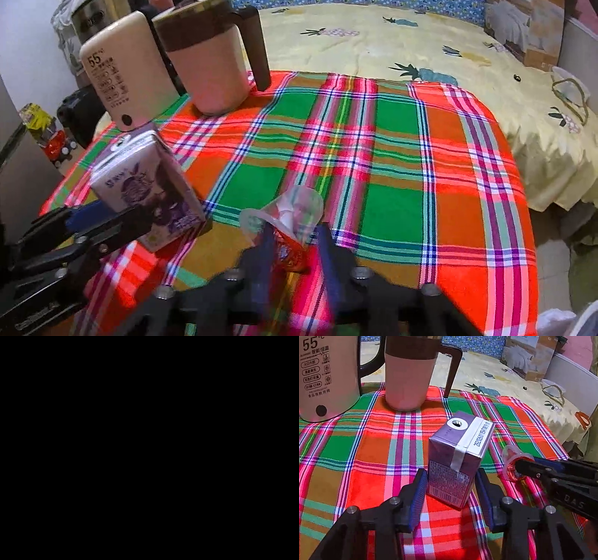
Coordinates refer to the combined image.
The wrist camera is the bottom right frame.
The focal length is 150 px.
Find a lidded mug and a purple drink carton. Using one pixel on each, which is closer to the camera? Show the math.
Lidded mug: at (409, 366), depth ≈ 17.7 cm
Purple drink carton: at (456, 457), depth ≈ 10.1 cm
Depths: 10.1 < 17.7
Closer: purple drink carton
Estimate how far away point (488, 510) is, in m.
0.073
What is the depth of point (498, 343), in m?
1.228
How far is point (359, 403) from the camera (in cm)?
21.8
